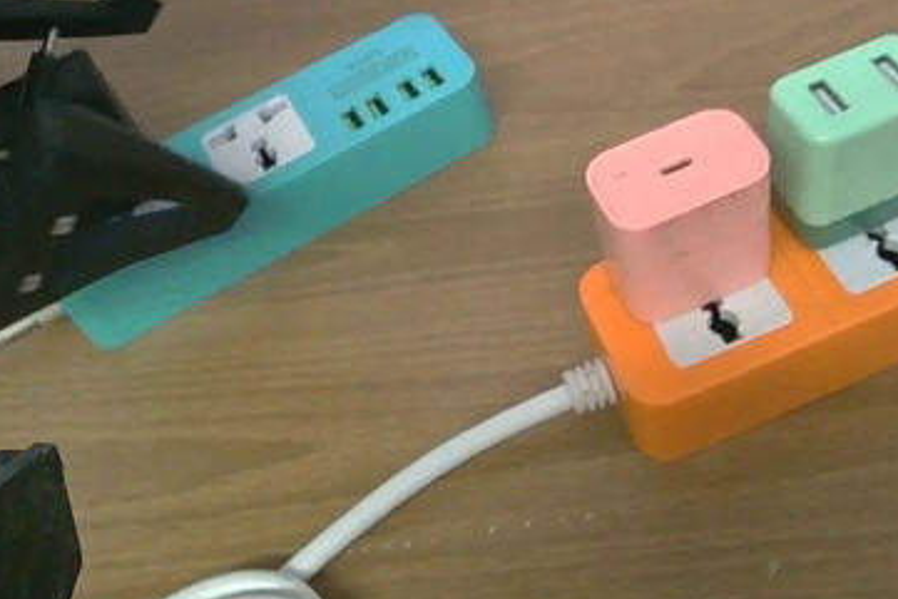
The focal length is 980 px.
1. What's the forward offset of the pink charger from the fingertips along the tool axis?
0.134 m.
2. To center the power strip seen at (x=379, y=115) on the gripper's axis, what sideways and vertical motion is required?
Left 0.046 m, then down 0.057 m.
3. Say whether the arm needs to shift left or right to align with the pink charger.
Right.
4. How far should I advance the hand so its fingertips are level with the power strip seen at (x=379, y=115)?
0.236 m.
